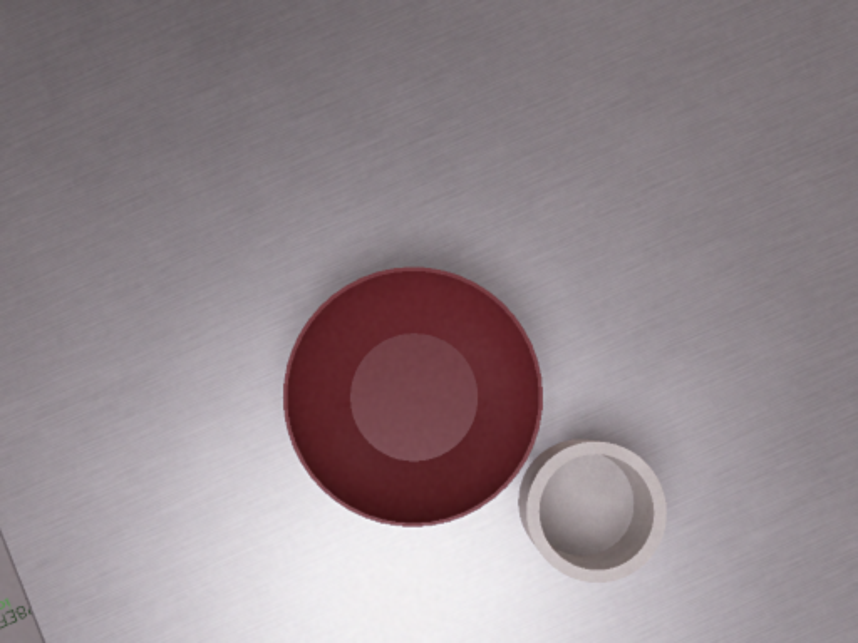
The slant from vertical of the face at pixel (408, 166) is 90 deg.
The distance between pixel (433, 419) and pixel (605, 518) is 8.8 cm.
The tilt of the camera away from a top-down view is 5 deg.
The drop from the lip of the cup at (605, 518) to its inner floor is 4.3 cm.
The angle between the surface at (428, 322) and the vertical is 49 deg.
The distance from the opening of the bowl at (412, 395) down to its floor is 3.3 cm.
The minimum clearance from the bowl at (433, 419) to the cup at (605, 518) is 0.6 cm.
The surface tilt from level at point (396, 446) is 0 deg.
